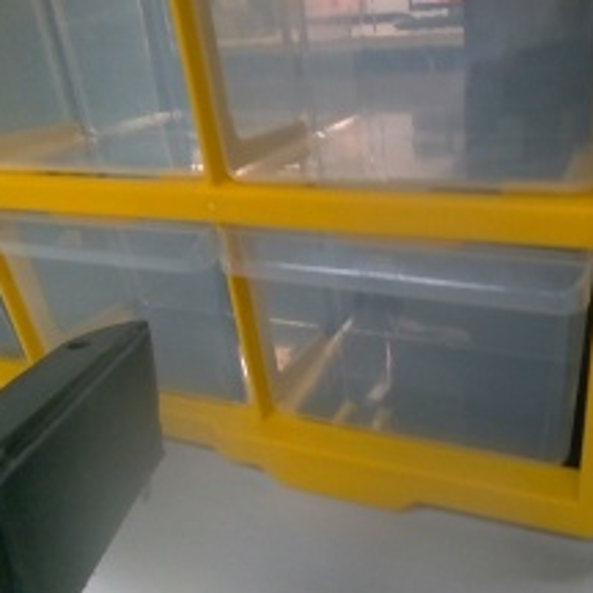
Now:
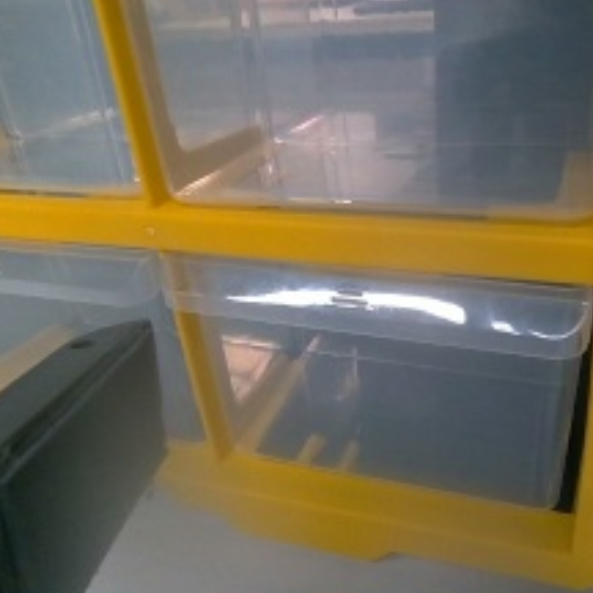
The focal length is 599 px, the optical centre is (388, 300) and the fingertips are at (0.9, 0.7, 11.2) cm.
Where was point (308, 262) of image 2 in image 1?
[346, 232]
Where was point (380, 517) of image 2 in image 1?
[406, 470]
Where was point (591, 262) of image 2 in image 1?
[589, 228]
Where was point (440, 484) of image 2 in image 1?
[461, 442]
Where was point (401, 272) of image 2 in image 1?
[426, 240]
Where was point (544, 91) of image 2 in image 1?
[550, 85]
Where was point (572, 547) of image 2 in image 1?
[578, 495]
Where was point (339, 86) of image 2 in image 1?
[377, 91]
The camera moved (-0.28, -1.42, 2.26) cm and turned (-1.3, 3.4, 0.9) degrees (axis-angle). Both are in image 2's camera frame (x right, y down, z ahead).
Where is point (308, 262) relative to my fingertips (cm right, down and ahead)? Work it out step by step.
Match in image 1: (346, 232)
Lens distortion: small
Corrected for the turn = (346, 232) rotated by (1.3, -3.4, -0.9) degrees = (309, 219)
Parallax in y = 219 - 262 = -43 px
Pixels from centre = 219 - 300 = -81 px
Depth = (focal length * move down - pixels from centre * move ahead) / parallax = (599 * (-1.42) - (-81) * 2.26) / (-43) = (-850.58 - (-183.06)) / (-43) = -667.52 / (-43) = 15.5 cm
Right of the camera = (x - centre x) * depth / focal length = (308 - 388) * 15.5 / 599 = -2.1 cm
Down from the camera = (y - centre y) * depth / focal length = (262 - 300) * 15.5 / 599 = -1.0 cm
From the fingertips = (right, down, depth) - fingertips = (-2.1, -1.0, 15.5) - (0.9, 0.7, 11.2) = (-3.0, -1.7, 4.3) cm
Would closing now pinch that exact spot? no
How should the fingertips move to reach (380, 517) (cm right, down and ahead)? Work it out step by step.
Match in image 1: (406, 470)
Lens distortion: small
Corrected for the turn = (406, 470) rotated by (1.3, -3.4, -0.9) degrees = (373, 455)
Parallax in y = 455 - 517 = -62 px
Pixels from centre = 455 - 300 = 155 px
Depth = (focal length * move down - pixels from centre * move ahead) / parallax = (599 * (-1.42) - 155 * 2.26) / (-62) = (-850.58 - 350.3) / (-62) = -1200.88 / (-62) = 19.4 cm
Right of the camera = (x - centre x) * depth / focal length = (380 - 388) * 19.4 / 599 = -0.3 cm
Down from the camera = (y - centre y) * depth / focal length = (517 - 300) * 19.4 / 599 = 7.0 cm
From the fingertips = (right, down, depth) - fingertips = (-0.3, 7.0, 19.4) - (0.9, 0.7, 11.2) = (-1.2, 6.3, 8.2) cm
Would closing now pinch that exact spot? no
